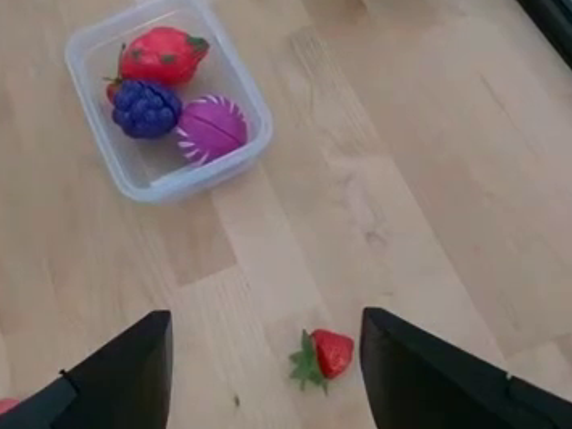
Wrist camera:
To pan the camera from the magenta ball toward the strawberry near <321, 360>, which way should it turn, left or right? right
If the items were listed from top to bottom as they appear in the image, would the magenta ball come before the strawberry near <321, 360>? yes
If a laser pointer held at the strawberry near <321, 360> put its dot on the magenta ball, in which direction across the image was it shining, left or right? left
